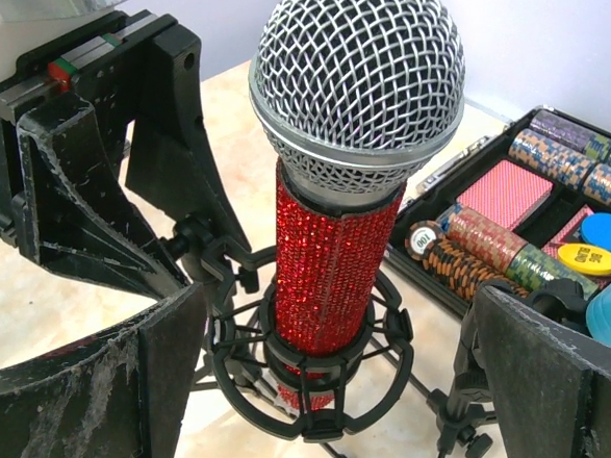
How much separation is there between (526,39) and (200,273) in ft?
1.638

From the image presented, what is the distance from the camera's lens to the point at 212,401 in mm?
382

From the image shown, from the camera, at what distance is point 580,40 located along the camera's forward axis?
47.2 centimetres

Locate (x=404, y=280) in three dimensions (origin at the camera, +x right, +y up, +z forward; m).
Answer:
(0.097, -0.050, 0.431)

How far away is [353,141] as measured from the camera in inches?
4.15

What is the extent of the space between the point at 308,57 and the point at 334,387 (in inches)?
6.00

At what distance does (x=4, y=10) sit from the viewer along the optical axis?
0.138 meters

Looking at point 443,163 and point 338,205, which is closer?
point 338,205

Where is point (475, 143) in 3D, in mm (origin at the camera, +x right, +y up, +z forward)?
(204, 103, 523)

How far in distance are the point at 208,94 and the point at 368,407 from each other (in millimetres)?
533

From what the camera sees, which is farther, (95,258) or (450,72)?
(95,258)

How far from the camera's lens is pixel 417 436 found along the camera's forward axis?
336 mm

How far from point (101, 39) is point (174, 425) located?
13.9 centimetres

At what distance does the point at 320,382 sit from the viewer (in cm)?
20.2

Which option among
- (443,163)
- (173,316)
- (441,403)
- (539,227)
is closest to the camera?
(173,316)

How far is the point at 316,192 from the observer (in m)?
0.125

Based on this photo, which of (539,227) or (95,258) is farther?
(539,227)

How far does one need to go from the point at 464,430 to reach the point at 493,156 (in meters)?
0.309

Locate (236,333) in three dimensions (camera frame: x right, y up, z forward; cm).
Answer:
(-3.1, -4.9, 21.4)

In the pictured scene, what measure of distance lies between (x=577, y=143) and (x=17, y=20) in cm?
50.4

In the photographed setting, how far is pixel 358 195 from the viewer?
0.121 m

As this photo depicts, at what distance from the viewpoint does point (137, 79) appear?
19.7 centimetres

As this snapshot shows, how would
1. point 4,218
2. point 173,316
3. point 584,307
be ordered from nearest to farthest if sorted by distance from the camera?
1. point 173,316
2. point 584,307
3. point 4,218
